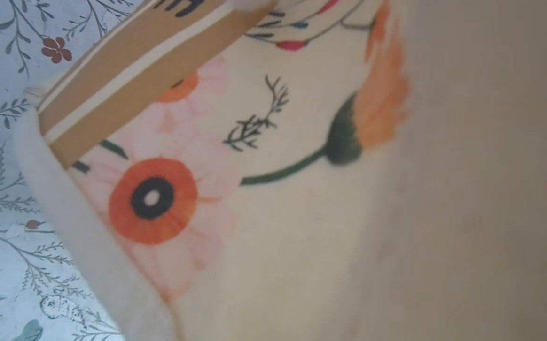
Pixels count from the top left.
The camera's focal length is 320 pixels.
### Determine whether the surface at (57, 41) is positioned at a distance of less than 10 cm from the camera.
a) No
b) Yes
a

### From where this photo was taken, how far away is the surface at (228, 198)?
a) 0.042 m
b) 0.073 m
b

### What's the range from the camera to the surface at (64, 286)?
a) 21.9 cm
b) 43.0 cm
a

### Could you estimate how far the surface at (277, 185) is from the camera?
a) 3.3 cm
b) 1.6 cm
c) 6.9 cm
c

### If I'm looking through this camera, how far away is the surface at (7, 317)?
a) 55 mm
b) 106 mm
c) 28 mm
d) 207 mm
d

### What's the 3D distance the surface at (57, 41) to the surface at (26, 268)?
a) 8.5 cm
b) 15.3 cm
b

